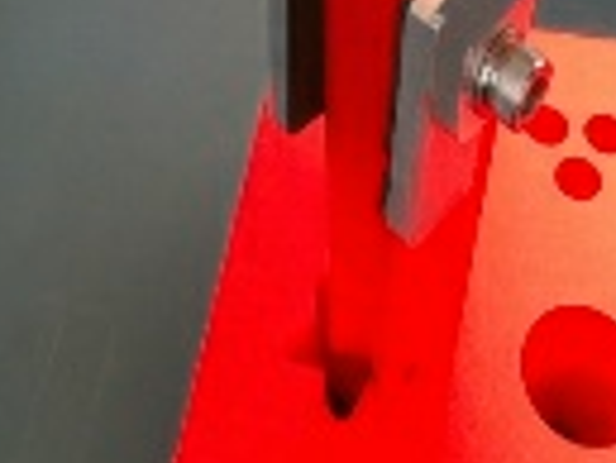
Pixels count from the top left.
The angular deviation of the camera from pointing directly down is 42 degrees.
